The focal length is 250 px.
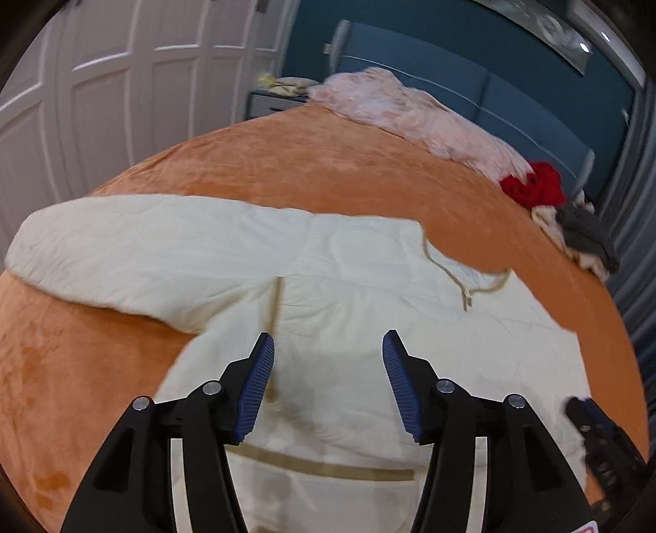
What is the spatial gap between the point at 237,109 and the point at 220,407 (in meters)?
1.729

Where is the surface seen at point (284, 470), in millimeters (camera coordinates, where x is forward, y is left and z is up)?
(128, 29, -125)

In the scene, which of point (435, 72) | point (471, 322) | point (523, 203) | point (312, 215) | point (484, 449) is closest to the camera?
point (484, 449)

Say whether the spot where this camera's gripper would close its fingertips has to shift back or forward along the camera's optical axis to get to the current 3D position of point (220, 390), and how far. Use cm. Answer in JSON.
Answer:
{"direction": "back", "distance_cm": 5.9}

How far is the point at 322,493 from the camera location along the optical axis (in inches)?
4.72

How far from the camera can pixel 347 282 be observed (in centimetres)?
25.5

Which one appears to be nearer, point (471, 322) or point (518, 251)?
point (471, 322)

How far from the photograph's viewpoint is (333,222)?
1.039 ft

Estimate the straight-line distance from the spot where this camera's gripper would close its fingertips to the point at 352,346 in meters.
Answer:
0.085

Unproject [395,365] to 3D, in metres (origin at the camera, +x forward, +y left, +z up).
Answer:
(0.097, -0.027, -0.036)

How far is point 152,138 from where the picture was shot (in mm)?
814

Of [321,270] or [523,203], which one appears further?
[523,203]

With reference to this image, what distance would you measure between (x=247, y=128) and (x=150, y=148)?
0.656 meters

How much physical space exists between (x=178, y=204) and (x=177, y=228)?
0.053 meters

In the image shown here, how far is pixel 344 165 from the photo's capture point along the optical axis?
1.755 ft

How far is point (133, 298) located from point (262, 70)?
1.802m

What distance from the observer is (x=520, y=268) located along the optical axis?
434 mm

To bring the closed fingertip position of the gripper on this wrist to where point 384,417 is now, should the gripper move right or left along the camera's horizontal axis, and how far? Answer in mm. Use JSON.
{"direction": "right", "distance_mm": 43}

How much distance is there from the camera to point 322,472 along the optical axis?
133 mm

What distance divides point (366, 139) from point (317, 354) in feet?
2.577

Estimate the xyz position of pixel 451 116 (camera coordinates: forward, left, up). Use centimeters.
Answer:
(96.1, -60.4, 78.7)

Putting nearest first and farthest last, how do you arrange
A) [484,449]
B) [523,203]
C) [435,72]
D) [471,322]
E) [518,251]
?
[484,449]
[471,322]
[518,251]
[523,203]
[435,72]

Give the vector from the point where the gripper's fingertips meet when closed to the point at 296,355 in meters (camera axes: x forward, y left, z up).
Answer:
(0.059, 0.025, -0.026)

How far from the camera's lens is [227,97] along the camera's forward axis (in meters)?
1.137

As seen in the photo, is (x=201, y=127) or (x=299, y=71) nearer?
(x=201, y=127)

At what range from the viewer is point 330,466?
137 millimetres

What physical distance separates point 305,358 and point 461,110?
159.6 cm
